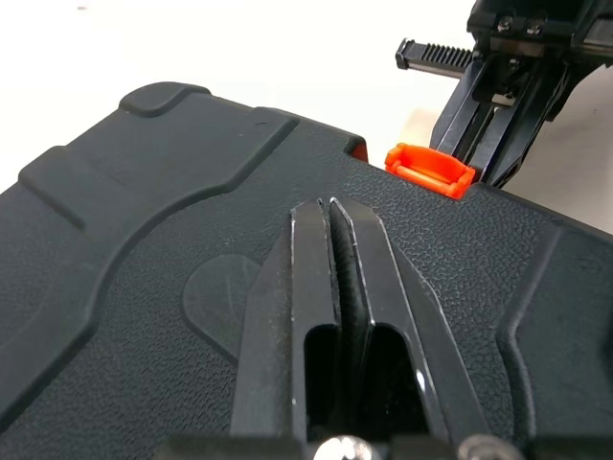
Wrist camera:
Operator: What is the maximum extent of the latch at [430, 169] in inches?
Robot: approx. 1.2in
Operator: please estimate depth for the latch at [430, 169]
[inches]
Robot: approx. 5.1in
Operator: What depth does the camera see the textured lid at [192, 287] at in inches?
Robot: approx. 4.3in
